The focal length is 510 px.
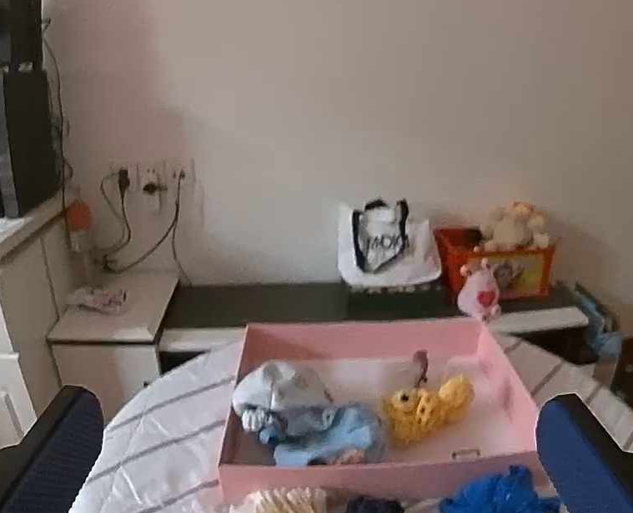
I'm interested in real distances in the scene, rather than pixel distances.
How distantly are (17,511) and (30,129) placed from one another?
1.551 m

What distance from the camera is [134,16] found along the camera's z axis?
1.431 metres

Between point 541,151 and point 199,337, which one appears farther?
point 541,151

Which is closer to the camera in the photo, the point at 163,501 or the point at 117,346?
the point at 163,501

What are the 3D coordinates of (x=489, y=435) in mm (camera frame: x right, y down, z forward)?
(188, 197, 530)

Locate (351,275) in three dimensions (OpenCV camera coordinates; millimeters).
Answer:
(108, 58, 1623)

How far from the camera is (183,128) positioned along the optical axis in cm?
156.6

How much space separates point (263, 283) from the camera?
1.766 m

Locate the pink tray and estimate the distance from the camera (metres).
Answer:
(512, 398), 0.544 metres

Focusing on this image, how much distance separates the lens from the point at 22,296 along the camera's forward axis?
4.044ft

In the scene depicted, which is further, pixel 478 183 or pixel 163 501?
pixel 478 183

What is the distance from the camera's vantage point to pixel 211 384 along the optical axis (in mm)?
630

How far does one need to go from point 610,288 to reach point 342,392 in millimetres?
1698

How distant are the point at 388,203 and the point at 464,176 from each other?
27.0 centimetres

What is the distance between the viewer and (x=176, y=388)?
0.624 m

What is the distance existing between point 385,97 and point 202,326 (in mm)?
887

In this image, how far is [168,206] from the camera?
64.83 inches

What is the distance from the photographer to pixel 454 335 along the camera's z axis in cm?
68.9
